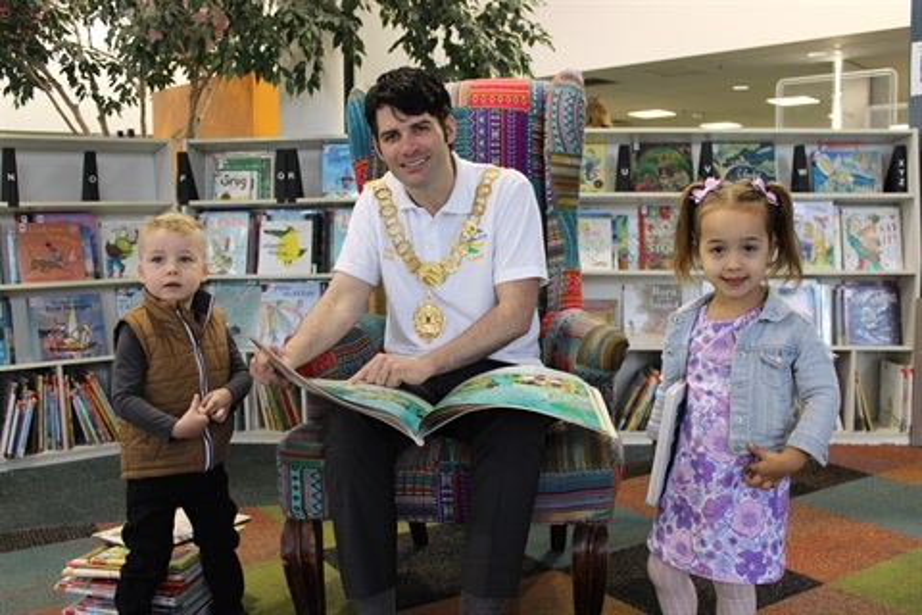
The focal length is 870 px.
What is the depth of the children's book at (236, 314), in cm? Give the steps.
Edge pixels: (213, 281), (250, 350)
Physical size ≈ 35.4 cm
Size in pixels = √((250 − 213)² + (350 − 281)²) = 78 px
Distance = focal length × physical size ÷ size in pixels = 870 × 35.4 ÷ 78 = 394.8 cm
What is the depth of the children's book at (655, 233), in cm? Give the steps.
Edge pixels: (658, 204), (658, 270)
Physical size ≈ 29.5 cm
Size in pixels = 270 − 204 = 66 px
Distance = focal length × physical size ÷ size in pixels = 870 × 29.5 ÷ 66 = 388.9 cm
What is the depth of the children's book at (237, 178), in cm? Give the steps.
Edge pixels: (213, 177), (272, 177)
Physical size ≈ 26.6 cm
Size in pixels = 272 − 213 = 59 px
Distance = focal length × physical size ÷ size in pixels = 870 × 26.6 ÷ 59 = 392.2 cm
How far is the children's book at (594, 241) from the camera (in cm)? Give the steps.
Edge pixels: (594, 213), (597, 270)
Physical size ≈ 25.8 cm
Size in pixels = √((597 − 594)² + (270 − 213)²) = 57 px
Distance = focal length × physical size ÷ size in pixels = 870 × 25.8 ÷ 57 = 393.8 cm
